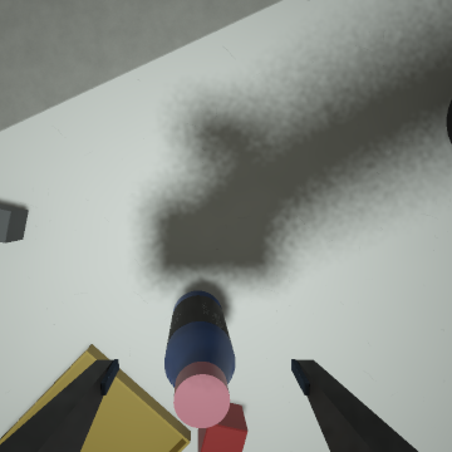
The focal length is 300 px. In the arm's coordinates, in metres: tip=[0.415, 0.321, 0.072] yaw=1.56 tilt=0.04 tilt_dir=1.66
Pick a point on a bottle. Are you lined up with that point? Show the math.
Bottle: at (200, 359)
Going straight down, the gripper lands at: (197, 274)
Error right in the picture ≈ -0.001 m
Error up in the picture ≈ -0.025 m
Picture right, in the arm's axes = (cos(yaw), sin(yaw)) = (cos(1.56), sin(1.56)) = (0.011, 1.000)
Picture up, in the arm's axes = (-sin(yaw), cos(yaw)) = (-1.000, 0.011)
Move = error right × picture right + error up × picture up = -0.001 × (0.011, 1.000) + (-0.025) × (-1.000, 0.011) = (0.025, -0.001) m
Target = tip + move = (0.415, 0.321) + (0.025, -0.001) = (0.440, 0.320) m
Distance to move = √(0.025² + (-0.001)²) = 0.025 m
Lined up (within 0.02 m)? 0.025 ≥ 0.02, so no
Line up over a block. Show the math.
Block: at (225, 433)
Going straight down, the gripper lands at: (197, 274)
Error right in the picture ≈ 0.022 m
Error up in the picture ≈ -0.130 m
Picture right, in the arm's axes = (cos(yaw), sin(yaw)) = (cos(1.56), sin(1.56)) = (0.011, 1.000)
Picture up, in the arm's axes = (-sin(yaw), cos(yaw)) = (-1.000, 0.011)
Move = error right × picture right + error up × picture up = 0.022 × (0.011, 1.000) + (-0.130) × (-1.000, 0.011) = (0.130, 0.021) m
Target = tip + move = (0.415, 0.321) + (0.130, 0.021) = (0.545, 0.342) m
Distance to move = √(0.130² + 0.021²) = 0.132 m
Lined up before the move (within 0.02 m)? 0.132 ≥ 0.02, so no
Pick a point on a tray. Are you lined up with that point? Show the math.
Tray: at (118, 414)
Going straight down, the gripper lands at: (197, 274)
Error right in the picture ≈ -0.075 m
Error up in the picture ≈ -0.134 m
Picture right, in the arm's axes = (cos(yaw), sin(yaw)) = (cos(1.56), sin(1.56)) = (0.011, 1.000)
Picture up, in the arm's axes = (-sin(yaw), cos(yaw)) = (-1.000, 0.011)
Move = error right × picture right + error up × picture up = -0.075 × (0.011, 1.000) + (-0.134) × (-1.000, 0.011) = (0.133, -0.076) m
Target = tip + move = (0.415, 0.321) + (0.133, -0.076) = (0.548, 0.245) m
Distance to move = √(0.133² + (-0.076)²) = 0.153 m
Lined up (within 0.02 m)? 0.153 ≥ 0.02, so no
